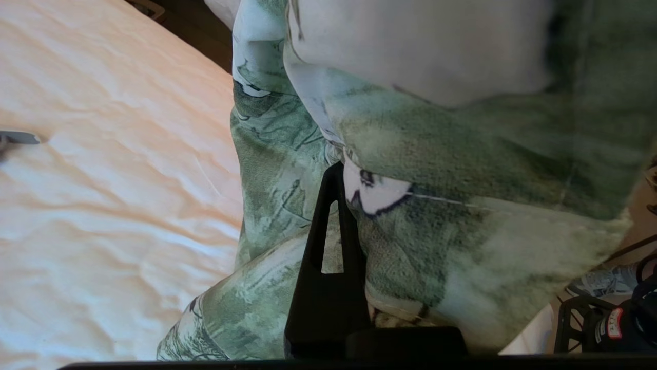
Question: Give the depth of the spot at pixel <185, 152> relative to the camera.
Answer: 0.524m

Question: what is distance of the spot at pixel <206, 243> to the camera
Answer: 0.453m

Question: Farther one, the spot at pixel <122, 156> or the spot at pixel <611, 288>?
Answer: The spot at pixel <611, 288>

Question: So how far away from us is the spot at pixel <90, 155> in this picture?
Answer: 0.485m

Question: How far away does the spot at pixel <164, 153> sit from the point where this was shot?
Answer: 0.514m

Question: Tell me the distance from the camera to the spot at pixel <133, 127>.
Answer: 0.529m

